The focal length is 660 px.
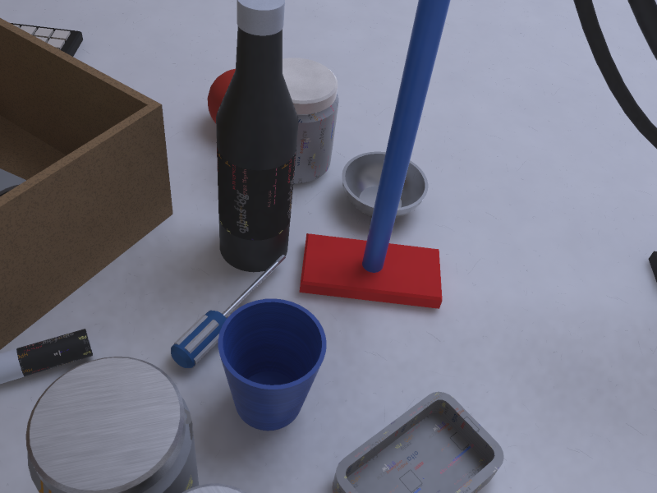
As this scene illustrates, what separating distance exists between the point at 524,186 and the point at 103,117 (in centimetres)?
41.2

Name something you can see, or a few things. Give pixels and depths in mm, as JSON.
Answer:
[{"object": "cup", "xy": [271, 358], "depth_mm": 483}, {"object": "jar", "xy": [112, 431], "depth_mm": 317}, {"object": "screwdriver", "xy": [209, 329], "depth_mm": 490}, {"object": "bottle", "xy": [256, 143], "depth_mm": 458}]

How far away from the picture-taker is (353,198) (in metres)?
0.592

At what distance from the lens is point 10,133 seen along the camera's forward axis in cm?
64.2

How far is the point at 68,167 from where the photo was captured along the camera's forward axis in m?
0.455

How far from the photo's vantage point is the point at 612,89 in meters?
0.417

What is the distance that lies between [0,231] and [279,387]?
21.0 cm

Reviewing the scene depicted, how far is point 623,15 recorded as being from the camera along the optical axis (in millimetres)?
956

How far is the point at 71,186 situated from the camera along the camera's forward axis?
1.532 feet

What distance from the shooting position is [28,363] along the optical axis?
46.1cm

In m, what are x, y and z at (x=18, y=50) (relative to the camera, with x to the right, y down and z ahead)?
(-0.267, -0.169, 0.566)

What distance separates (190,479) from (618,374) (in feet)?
1.162

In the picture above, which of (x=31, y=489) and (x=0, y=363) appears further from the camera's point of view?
(x=0, y=363)

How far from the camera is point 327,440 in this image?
0.464 metres

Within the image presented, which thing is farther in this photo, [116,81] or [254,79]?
[116,81]

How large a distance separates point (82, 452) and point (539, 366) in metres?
0.358

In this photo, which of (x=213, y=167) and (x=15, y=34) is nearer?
(x=15, y=34)

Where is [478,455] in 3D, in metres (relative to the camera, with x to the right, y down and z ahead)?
(0.106, 0.148, 0.465)
